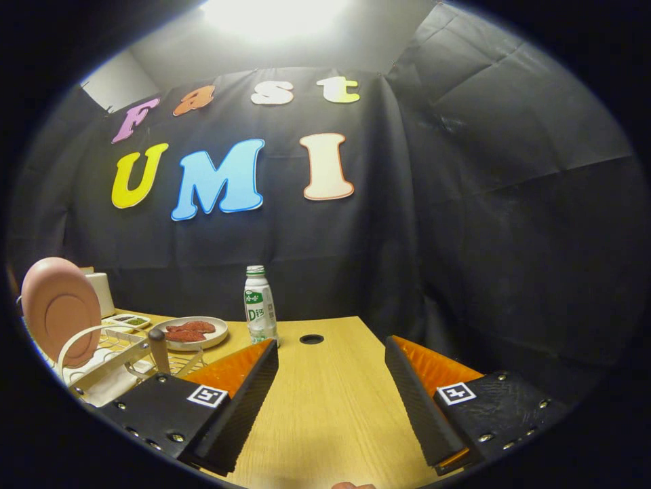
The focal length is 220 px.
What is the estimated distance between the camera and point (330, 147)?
0.69 m

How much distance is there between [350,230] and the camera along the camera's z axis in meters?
0.65

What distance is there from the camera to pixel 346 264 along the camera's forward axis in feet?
2.11

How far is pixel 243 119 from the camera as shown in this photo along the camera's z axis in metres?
0.69

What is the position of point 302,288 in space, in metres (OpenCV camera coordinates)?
(-0.066, 0.146, 0.625)

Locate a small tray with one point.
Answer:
[128,320]

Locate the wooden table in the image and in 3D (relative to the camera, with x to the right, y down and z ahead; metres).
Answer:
[328,407], at (0.001, 0.184, 0.162)

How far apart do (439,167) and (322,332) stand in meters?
0.60

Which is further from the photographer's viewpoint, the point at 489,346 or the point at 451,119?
the point at 451,119

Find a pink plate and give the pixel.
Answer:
(60, 307)

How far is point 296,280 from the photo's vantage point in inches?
24.69

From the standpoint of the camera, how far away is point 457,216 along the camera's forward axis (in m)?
0.52

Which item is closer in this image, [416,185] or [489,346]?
[489,346]

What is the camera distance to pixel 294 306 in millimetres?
615

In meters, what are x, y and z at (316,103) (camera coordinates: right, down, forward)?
(-0.044, -0.652, 0.725)

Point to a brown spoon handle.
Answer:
(158, 350)

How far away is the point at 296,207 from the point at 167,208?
463 mm

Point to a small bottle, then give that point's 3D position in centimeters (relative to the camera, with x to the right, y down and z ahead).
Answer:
(259, 305), at (-12.2, 12.7, 37.9)

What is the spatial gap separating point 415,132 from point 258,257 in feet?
2.35

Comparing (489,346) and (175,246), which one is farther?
(175,246)

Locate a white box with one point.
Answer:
[101, 293]

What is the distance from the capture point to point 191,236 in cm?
62.0

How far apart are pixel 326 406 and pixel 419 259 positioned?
570 millimetres
